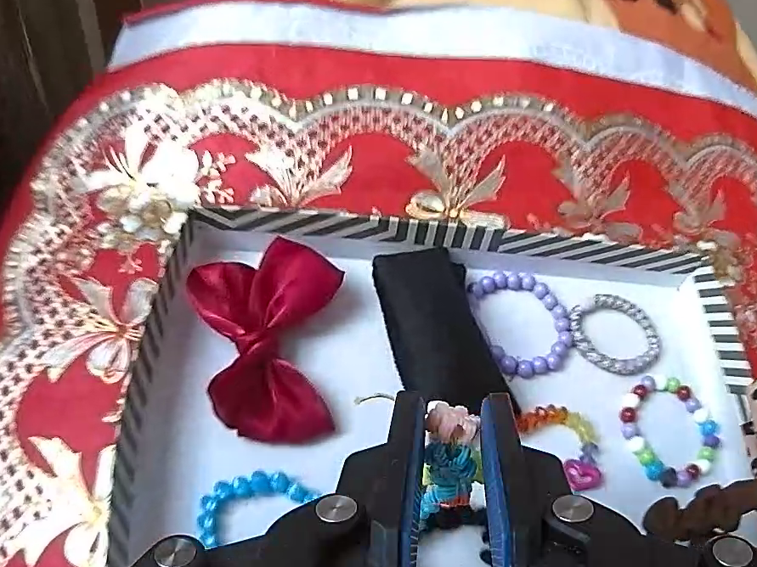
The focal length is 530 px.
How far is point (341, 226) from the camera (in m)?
0.288
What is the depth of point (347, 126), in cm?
34.8
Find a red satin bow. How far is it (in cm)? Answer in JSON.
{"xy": [265, 337], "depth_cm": 24.9}
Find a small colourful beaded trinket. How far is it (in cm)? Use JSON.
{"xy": [452, 453], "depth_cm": 12.1}
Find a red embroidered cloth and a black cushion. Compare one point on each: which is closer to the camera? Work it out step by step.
Red embroidered cloth: pixel (371, 137), depth ~ 34.9 cm
Black cushion: pixel (435, 324), depth ~ 26.3 cm
Compare the depths: 26.3 < 34.9
Closer: black cushion
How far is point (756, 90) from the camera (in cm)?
50.1
